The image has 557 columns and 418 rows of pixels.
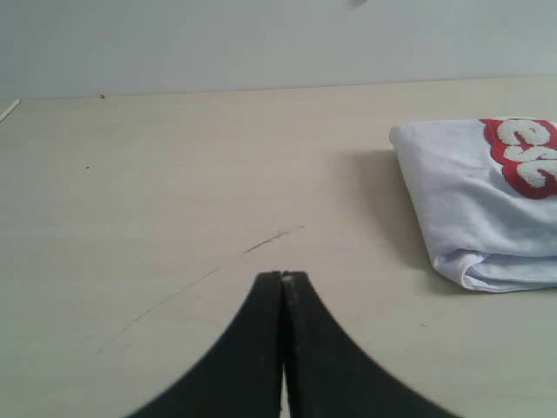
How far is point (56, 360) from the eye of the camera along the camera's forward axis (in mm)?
300

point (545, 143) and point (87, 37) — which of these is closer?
point (545, 143)

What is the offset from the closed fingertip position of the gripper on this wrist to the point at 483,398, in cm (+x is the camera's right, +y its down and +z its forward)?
(12.5, 9.6, 14.6)

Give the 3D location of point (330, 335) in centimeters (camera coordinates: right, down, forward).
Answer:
(1.0, 2.8, 8.2)

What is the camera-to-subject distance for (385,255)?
0.368 metres

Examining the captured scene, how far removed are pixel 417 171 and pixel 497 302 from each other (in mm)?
143

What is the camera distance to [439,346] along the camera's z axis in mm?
296

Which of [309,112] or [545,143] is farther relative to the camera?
[309,112]

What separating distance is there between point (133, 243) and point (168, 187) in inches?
3.50

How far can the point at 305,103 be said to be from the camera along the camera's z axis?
629 mm

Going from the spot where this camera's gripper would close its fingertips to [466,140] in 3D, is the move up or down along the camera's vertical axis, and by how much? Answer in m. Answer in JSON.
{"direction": "up", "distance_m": 0.082}

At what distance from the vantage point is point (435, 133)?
0.459 meters

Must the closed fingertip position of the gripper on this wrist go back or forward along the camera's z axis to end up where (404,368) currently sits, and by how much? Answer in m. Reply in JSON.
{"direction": "forward", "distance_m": 0.164}

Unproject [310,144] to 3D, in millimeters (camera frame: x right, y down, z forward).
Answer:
(41, -55, 529)

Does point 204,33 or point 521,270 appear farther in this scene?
point 204,33

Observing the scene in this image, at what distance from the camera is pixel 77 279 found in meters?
0.361

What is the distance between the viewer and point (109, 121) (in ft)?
1.963

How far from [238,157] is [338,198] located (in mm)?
141

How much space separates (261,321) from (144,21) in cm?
60.6

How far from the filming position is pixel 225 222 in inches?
16.25

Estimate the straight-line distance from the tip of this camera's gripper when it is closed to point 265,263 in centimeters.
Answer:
24.7

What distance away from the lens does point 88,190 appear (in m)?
0.465

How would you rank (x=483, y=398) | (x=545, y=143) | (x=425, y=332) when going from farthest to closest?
(x=545, y=143) → (x=425, y=332) → (x=483, y=398)

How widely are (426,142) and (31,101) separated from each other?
0.580 m

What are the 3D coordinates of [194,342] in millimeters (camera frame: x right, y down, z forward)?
(-59, 109, 307)

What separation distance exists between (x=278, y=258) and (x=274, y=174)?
5.23 inches

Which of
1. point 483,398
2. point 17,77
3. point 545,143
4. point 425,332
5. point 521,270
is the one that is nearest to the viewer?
point 483,398
